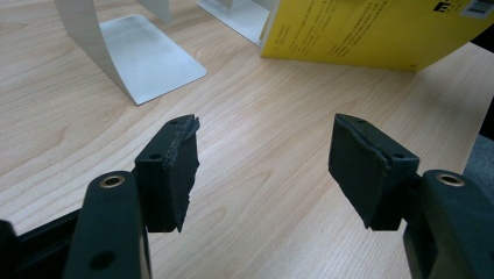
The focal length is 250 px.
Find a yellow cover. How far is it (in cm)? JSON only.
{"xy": [393, 34], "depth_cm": 27.9}
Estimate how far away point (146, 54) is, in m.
0.266
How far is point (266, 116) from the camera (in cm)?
24.0
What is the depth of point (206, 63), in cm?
27.6
